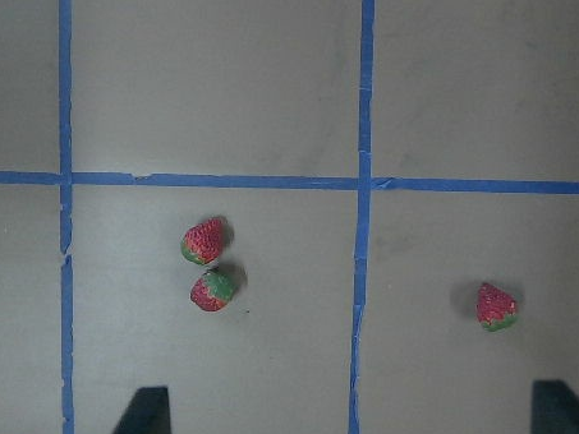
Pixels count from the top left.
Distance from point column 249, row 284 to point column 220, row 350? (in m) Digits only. 0.062
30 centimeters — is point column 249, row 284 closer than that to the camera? No.
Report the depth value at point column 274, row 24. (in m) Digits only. 0.465
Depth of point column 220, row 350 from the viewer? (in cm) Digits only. 50.6
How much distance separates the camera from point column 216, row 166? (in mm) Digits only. 483
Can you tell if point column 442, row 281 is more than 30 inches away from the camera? No.
